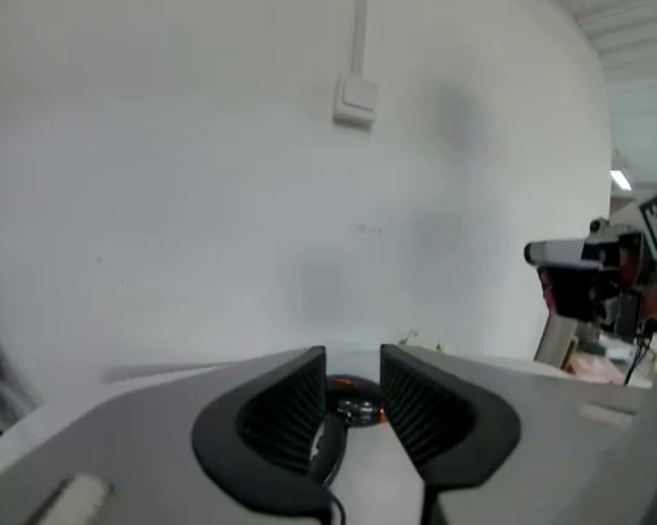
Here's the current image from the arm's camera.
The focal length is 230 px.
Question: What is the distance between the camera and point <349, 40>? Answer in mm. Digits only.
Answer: 364

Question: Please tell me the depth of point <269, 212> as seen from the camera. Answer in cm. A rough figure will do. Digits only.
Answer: 44

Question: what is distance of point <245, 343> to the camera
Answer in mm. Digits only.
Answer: 493

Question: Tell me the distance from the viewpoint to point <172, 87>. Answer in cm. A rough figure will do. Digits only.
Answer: 32

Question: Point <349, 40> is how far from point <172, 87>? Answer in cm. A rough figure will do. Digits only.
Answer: 37

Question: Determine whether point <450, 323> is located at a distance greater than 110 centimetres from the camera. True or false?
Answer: false

